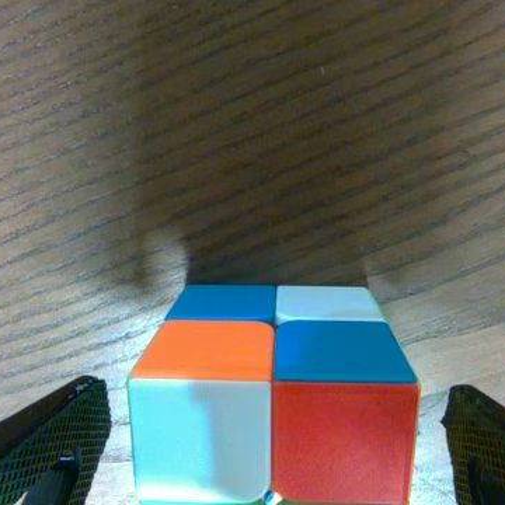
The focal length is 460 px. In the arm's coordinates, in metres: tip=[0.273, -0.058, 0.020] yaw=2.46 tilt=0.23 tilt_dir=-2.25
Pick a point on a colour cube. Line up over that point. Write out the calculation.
Colour cube: pixel (272, 383)
Going straight down, the gripper lands at: (272, 417)
Error right in the picture ≈ 0.000 m
Error up in the picture ≈ 0.017 m
Picture right, in the arm's axes = (cos(yaw), sin(yaw)) = (cos(2.46), sin(2.46)) = (-0.777, 0.630)
Picture up, in the arm's axes = (-sin(yaw), cos(yaw)) = (-0.630, -0.777)
Move = error right × picture right + error up × picture up = 0.000 × (-0.777, 0.630) + 0.017 × (-0.630, -0.777) = (-0.011, -0.013) m
Goal = tip + move = (0.273, -0.058) + (-0.011, -0.013) = (0.262, -0.071) m
Length of the move = √((-0.011)² + (-0.013)²) = 0.017 m
Already lined up (within 0.02 m)? 0.017 < 0.02, so yes
